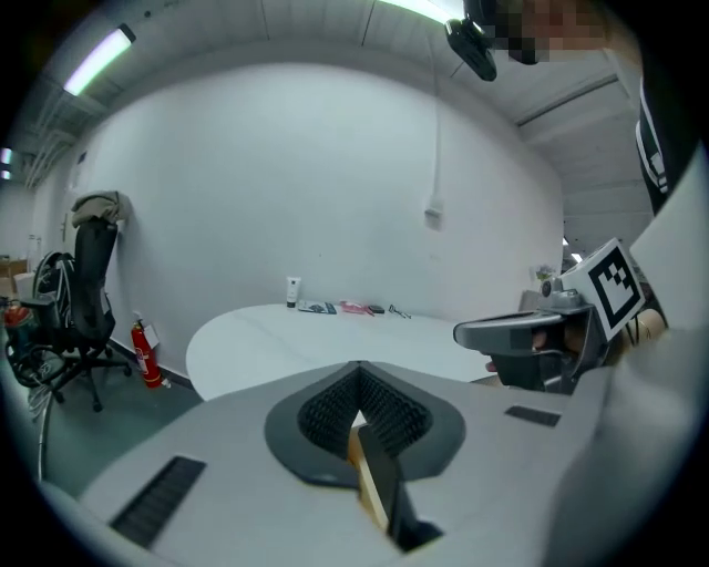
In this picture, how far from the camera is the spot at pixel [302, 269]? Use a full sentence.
Measured from the camera, the spot at pixel [302, 269] is 72.1 centimetres away.
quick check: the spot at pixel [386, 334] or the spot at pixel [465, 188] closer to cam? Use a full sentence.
Of the spot at pixel [386, 334] and the spot at pixel [465, 188], the shallower in depth is the spot at pixel [386, 334].
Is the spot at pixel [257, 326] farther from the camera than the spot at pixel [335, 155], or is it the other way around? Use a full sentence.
Comparing the spot at pixel [335, 155] and the spot at pixel [257, 326], the more distant object is the spot at pixel [335, 155].
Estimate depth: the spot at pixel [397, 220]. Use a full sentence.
From the look of it, the spot at pixel [397, 220] is 76.5 centimetres from the camera.
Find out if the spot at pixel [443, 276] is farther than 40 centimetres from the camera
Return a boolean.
true
